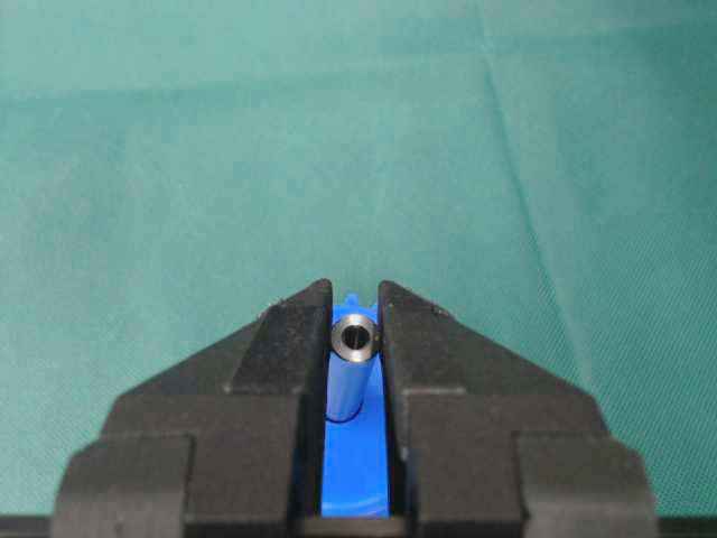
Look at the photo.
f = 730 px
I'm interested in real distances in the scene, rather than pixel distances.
Find the distance between the spot at pixel column 175, row 269 and the spot at pixel column 89, row 288. about 0.03 m
Find the distance between the spot at pixel column 434, row 224 and the spot at pixel column 215, row 62. about 0.12 m
Find the distance between the spot at pixel column 345, row 252 and the spot at pixel column 556, row 33. about 0.15 m
The spot at pixel column 345, row 252 vs the spot at pixel column 215, row 62: is the first one farther from the camera? Write 1 for yes and 0 for no. 0
From the camera's point of view, which is nearer: the spot at pixel column 556, row 33 or the spot at pixel column 89, row 288? the spot at pixel column 89, row 288
is the spot at pixel column 434, row 224 closer than 0.6 m to the camera
Write 1 for yes and 0 for no. 1
